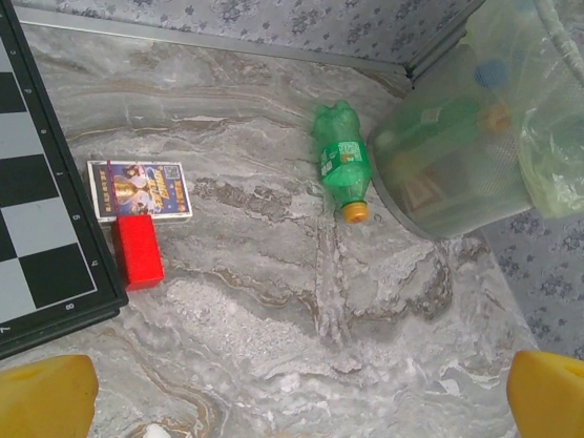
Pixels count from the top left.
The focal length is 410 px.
### What's the 3D distance the green soda bottle seen at (x=343, y=159) to the chessboard seen at (x=35, y=278)?
34.2 cm

### Okay, the chessboard seen at (x=35, y=278) versus the green soda bottle seen at (x=343, y=159): which one's closer to the camera?
The chessboard

### For a two-finger grasp, how wide is the green soda bottle seen at (x=343, y=159)?
5.9 cm

